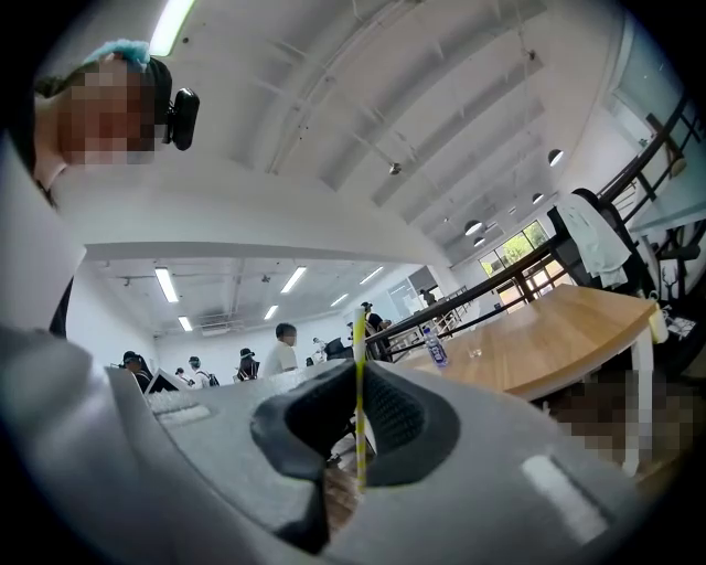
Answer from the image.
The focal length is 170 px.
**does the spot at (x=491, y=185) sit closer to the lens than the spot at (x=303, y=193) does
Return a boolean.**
false

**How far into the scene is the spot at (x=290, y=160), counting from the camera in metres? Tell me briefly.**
That's 2.19 m.

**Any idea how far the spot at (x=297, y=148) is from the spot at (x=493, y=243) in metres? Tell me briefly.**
I'd say 7.35 m.

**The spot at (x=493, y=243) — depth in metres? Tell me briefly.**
5.54 m or so.

